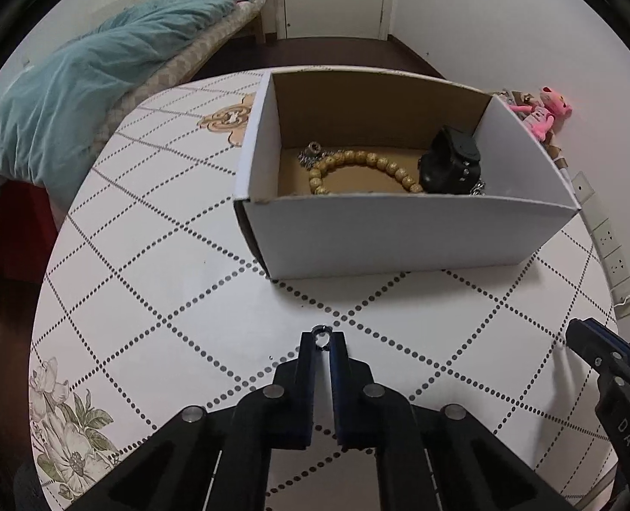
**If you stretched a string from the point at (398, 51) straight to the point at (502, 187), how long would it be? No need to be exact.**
84 inches

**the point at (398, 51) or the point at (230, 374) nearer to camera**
the point at (230, 374)

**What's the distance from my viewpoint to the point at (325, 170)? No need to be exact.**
7 inches

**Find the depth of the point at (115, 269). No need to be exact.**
6 inches

